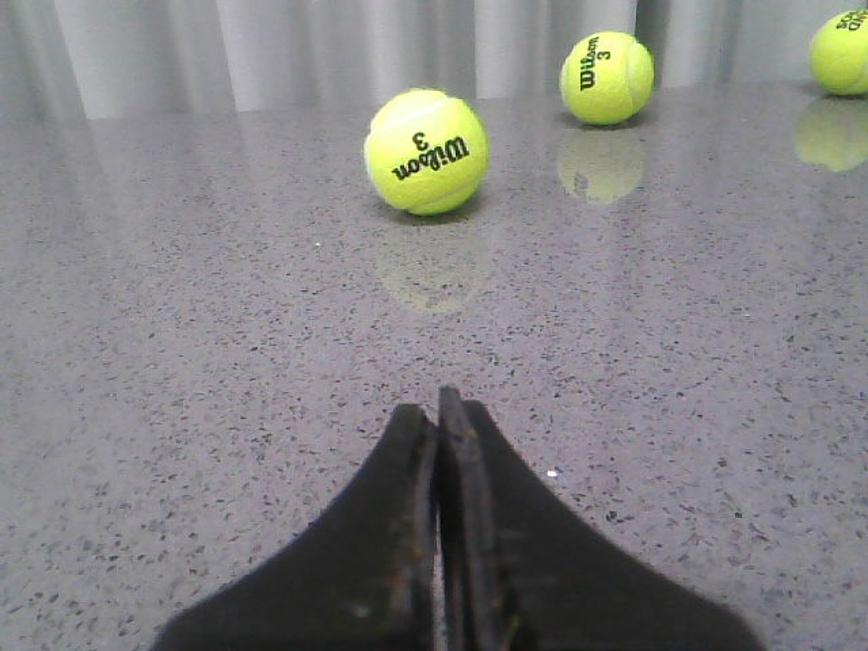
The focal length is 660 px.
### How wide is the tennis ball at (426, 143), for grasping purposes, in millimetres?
67 millimetres

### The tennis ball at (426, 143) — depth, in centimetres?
34.2 centimetres

